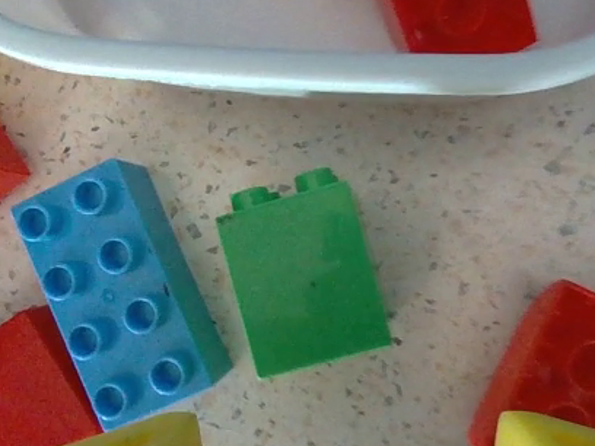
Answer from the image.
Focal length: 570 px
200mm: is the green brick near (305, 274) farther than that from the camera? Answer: No
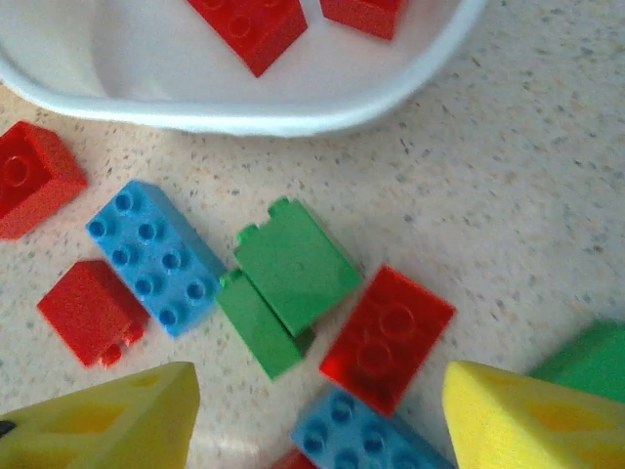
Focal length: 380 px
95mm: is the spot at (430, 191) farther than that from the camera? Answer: Yes
